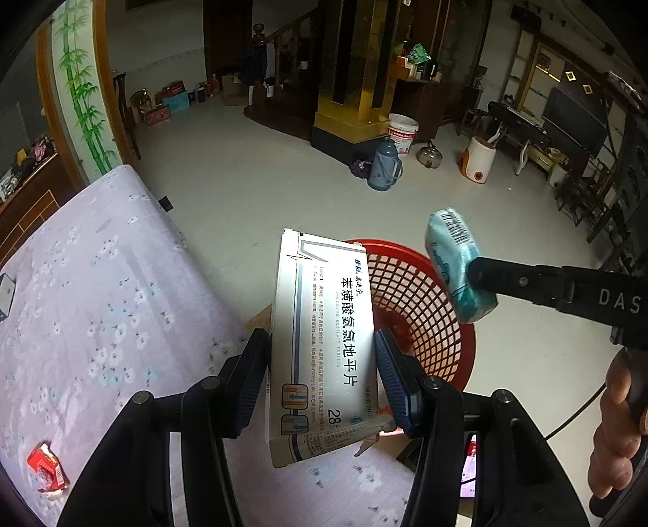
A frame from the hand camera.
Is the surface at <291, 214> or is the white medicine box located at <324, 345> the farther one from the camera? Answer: surface at <291, 214>
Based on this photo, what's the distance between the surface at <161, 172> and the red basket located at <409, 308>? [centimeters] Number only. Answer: 228.7
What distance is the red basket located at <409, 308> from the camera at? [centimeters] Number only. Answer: 31.6
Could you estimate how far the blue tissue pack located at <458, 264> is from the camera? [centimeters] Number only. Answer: 13.7
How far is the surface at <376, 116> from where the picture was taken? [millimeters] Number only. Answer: 1654
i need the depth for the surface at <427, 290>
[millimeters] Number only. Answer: 281
